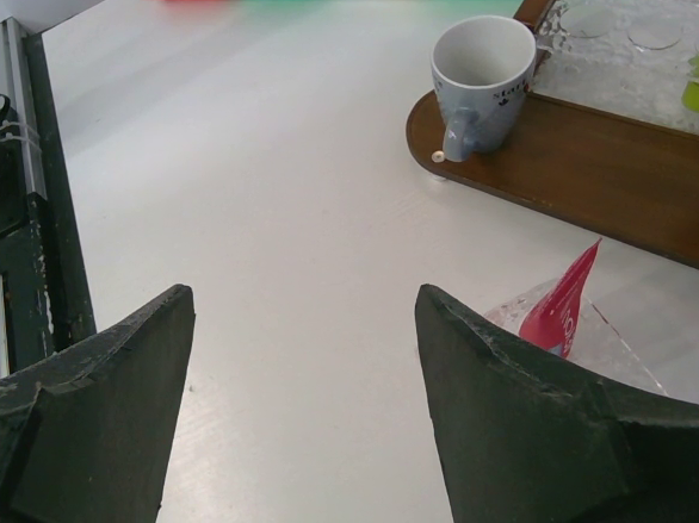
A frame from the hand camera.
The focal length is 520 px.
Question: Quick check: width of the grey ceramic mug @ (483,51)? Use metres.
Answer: 0.061 metres, roughly.

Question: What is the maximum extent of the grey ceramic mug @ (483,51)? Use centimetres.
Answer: 9.8 centimetres end to end.

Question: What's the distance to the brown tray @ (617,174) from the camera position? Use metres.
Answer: Approximately 0.377 metres.

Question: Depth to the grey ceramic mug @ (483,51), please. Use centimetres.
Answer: Approximately 37.3 centimetres.

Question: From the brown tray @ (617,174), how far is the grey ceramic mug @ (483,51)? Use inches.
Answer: About 5.3 inches.

